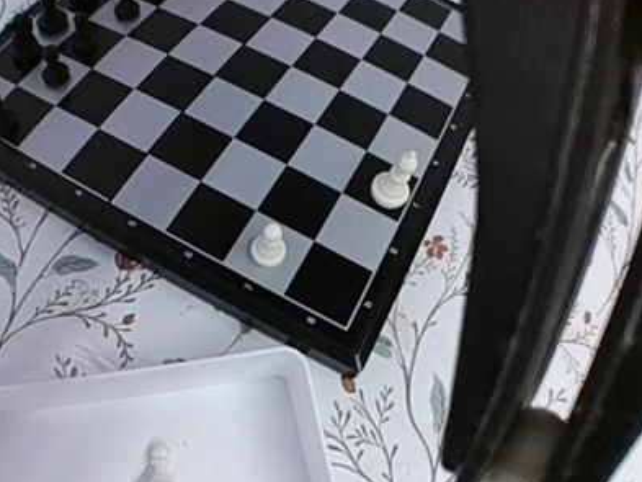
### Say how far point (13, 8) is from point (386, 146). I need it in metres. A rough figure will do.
0.27 m

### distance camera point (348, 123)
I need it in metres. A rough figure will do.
0.30 m

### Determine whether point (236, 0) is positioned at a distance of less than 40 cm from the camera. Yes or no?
yes

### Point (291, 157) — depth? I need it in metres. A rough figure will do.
0.28 m

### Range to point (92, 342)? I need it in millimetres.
239 mm

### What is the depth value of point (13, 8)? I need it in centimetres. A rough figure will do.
32 cm

